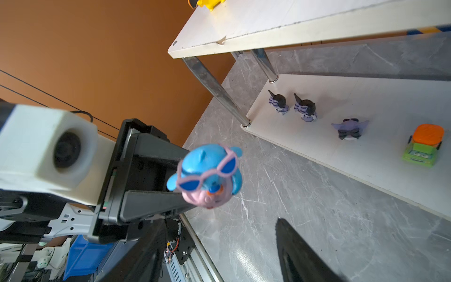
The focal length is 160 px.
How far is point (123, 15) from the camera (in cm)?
54.6
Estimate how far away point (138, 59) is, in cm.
61.0
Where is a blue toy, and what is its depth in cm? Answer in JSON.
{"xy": [207, 166], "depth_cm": 8.6}
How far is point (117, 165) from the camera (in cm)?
13.8
